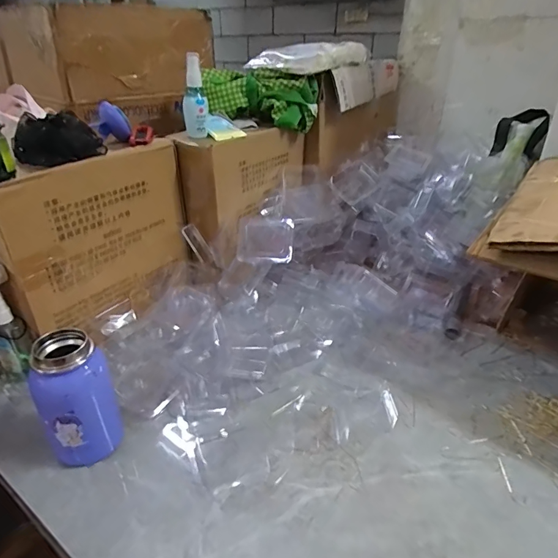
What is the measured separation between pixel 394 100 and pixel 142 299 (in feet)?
2.572

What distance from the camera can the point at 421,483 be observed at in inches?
17.25

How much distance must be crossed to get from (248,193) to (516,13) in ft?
2.205

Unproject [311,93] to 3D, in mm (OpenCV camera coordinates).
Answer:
(59, -344, 762)

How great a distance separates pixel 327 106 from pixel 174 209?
1.236 ft

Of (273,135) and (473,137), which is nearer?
(273,135)

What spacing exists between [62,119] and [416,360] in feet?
1.912

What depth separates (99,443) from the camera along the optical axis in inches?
17.52

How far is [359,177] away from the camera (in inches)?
30.82

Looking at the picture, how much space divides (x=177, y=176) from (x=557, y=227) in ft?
1.760

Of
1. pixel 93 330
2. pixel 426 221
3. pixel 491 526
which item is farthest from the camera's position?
pixel 426 221

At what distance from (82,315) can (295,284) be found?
0.376m

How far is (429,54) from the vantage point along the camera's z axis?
981mm

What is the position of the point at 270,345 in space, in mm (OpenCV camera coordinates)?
(-13, 99, 607)

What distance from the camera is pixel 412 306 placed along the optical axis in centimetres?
68.9

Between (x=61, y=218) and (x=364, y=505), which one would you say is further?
(x=61, y=218)

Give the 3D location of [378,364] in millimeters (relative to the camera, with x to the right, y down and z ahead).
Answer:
(144, 125, 597)

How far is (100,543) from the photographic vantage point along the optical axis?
39.1 centimetres

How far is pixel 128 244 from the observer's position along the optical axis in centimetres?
63.4

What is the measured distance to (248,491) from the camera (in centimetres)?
43.0

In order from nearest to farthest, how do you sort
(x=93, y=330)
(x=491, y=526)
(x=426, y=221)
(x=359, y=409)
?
(x=491, y=526), (x=359, y=409), (x=93, y=330), (x=426, y=221)

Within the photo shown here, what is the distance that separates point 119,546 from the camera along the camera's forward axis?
1.268 ft
